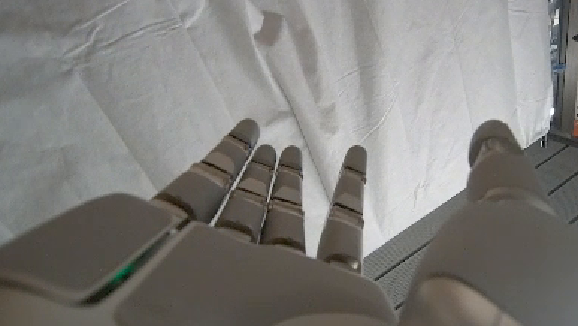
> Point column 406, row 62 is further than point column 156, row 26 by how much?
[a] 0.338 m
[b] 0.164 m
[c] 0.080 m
[b]
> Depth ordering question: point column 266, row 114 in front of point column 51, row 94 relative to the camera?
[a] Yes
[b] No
[b]
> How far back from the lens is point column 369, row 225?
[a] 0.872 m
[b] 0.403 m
[a]
